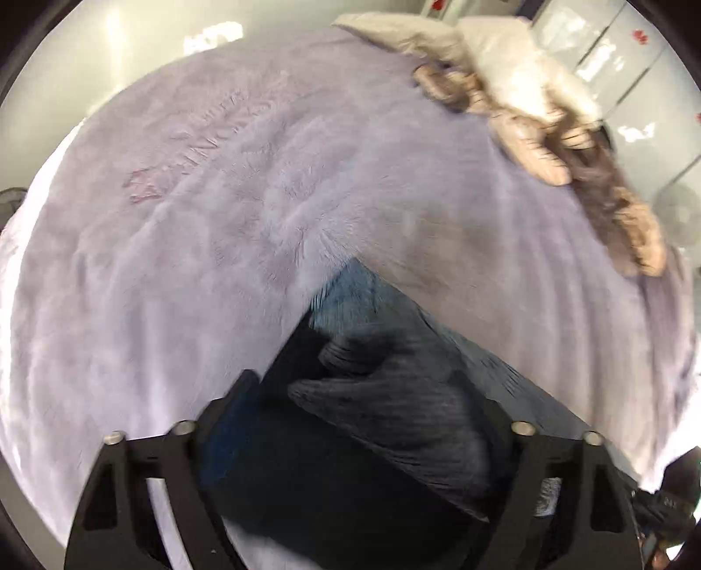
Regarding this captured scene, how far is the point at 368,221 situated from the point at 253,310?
0.104 meters

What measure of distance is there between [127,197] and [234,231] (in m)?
0.103

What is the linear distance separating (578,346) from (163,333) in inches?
13.80

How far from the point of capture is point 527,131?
1.074 feet

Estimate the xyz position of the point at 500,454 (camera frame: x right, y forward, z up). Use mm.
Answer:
(44, 61, -46)

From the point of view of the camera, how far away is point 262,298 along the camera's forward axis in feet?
0.532

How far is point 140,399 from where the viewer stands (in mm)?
120

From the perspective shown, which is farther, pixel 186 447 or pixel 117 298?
pixel 117 298

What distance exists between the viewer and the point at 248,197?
0.575 feet

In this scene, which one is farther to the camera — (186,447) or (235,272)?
(235,272)

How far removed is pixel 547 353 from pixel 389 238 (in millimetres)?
164

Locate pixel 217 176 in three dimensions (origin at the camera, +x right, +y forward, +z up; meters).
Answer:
(-0.101, 0.172, 0.092)

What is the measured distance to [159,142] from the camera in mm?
165

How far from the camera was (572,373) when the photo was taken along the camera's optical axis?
18.2cm

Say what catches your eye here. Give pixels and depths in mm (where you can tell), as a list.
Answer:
- pants [394,421]
- lilac blanket [219,219]: 166 mm

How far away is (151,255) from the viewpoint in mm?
145

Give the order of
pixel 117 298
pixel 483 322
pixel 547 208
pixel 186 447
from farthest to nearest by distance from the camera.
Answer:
pixel 547 208 > pixel 483 322 > pixel 117 298 > pixel 186 447

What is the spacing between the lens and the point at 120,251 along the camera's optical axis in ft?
0.451
